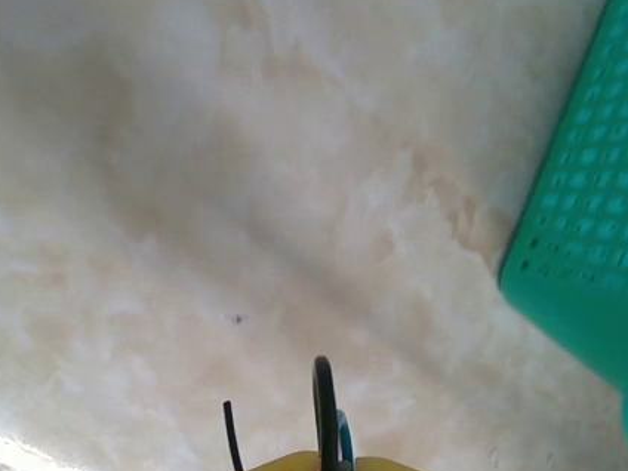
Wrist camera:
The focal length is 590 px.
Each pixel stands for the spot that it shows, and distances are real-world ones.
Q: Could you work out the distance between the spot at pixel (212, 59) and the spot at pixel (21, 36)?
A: Around 5.8 cm
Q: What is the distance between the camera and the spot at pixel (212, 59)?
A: Around 20.3 cm
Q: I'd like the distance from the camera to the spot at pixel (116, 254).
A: Around 19.9 cm
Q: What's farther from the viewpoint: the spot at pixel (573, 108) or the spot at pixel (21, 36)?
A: The spot at pixel (573, 108)
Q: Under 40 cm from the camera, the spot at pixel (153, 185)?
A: Yes
